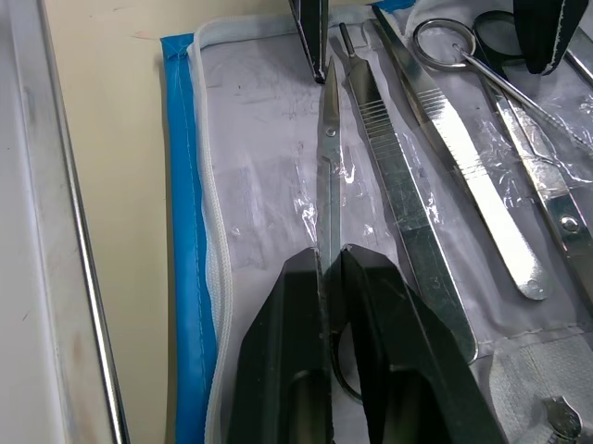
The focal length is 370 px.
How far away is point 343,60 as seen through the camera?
0.140 m

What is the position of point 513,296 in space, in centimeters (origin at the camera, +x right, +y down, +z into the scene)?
(5.9, 2.1, 9.9)

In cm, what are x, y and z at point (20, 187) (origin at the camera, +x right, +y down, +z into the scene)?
(-10.6, -1.3, 13.6)

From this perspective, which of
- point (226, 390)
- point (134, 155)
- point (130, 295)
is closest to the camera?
point (226, 390)

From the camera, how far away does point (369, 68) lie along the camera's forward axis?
0.137 metres

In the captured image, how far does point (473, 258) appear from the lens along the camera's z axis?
10.3 centimetres

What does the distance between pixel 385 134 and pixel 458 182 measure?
2.8cm

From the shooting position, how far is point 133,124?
0.458 feet

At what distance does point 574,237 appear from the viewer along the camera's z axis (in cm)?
10.3

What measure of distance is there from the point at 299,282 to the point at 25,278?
10.3cm

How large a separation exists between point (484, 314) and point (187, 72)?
13.0 cm

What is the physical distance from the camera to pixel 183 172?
0.120 meters

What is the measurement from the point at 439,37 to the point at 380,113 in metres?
0.043

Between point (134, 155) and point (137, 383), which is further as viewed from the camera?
point (134, 155)

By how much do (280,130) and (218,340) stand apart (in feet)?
0.234

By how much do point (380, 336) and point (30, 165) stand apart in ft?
0.448

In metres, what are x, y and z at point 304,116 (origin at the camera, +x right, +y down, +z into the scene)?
(0.002, -0.037, 0.128)

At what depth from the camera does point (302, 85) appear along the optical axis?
5.25 inches

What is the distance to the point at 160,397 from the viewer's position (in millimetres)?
98

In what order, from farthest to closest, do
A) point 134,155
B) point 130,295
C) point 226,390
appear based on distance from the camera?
point 134,155 > point 130,295 > point 226,390

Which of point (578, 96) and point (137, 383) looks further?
point (578, 96)

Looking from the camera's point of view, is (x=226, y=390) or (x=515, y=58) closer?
(x=226, y=390)

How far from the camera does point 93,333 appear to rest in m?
0.104
